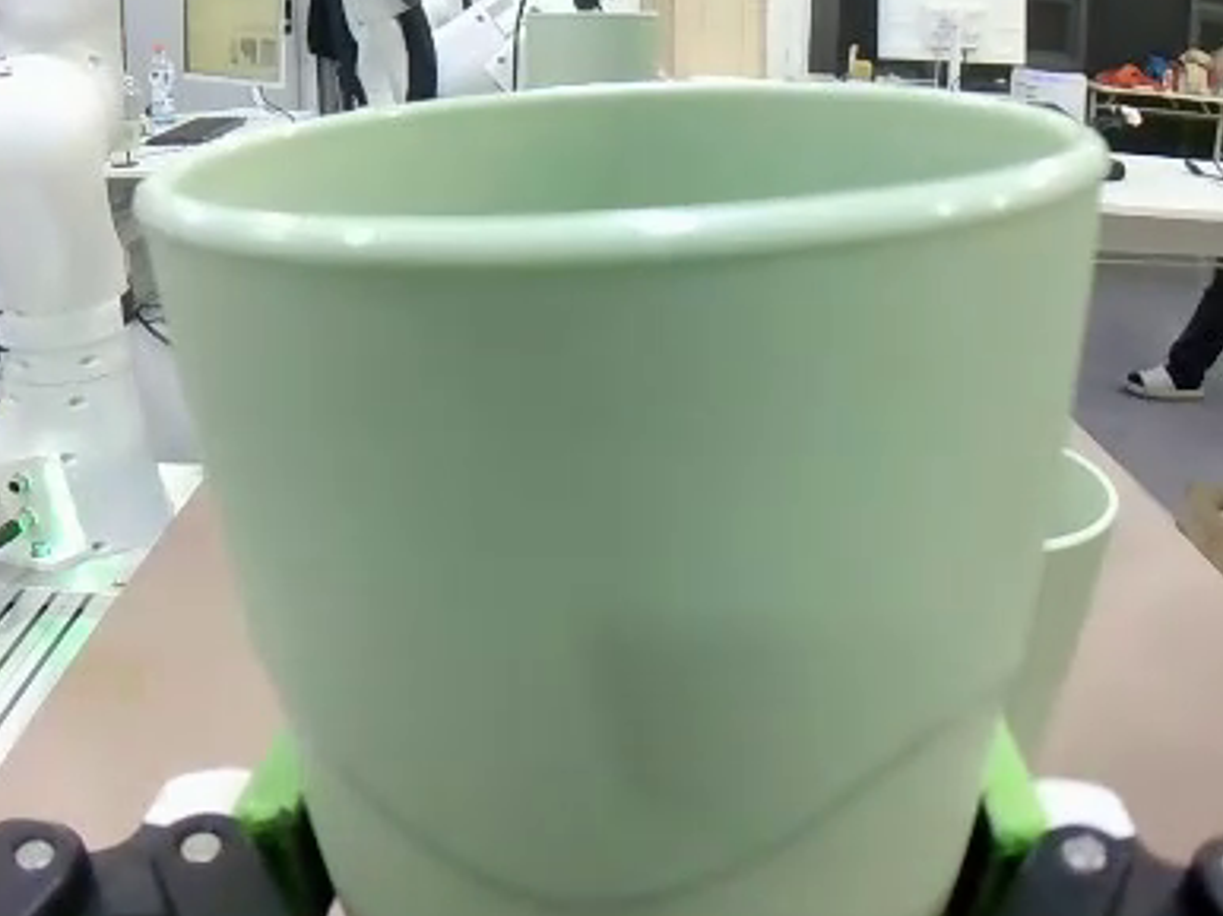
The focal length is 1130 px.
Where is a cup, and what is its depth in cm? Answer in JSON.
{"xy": [622, 416], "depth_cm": 6.2}
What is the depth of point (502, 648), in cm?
7.0
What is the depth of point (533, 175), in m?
0.13
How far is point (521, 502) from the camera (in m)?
0.07
